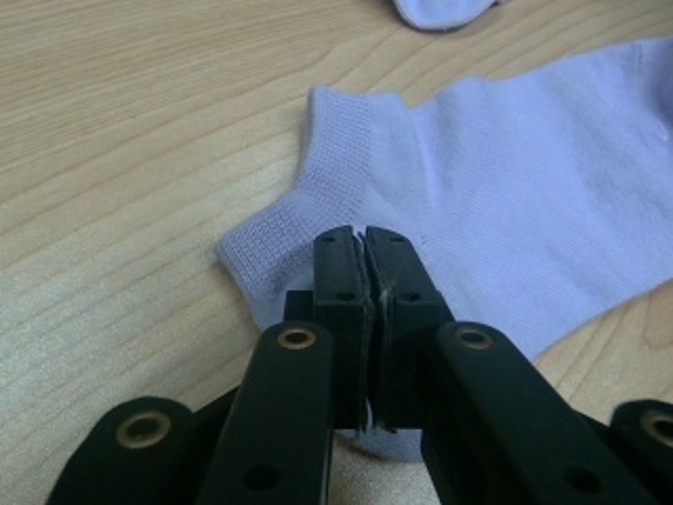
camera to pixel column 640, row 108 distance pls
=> ~16.7 centimeters.
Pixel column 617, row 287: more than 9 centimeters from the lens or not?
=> Yes.
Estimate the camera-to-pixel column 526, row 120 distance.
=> ~15.2 centimeters.
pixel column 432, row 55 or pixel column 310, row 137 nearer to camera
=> Pixel column 310, row 137.
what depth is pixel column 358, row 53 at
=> ~15.5 centimeters.
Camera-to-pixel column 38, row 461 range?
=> ~8.3 centimeters.
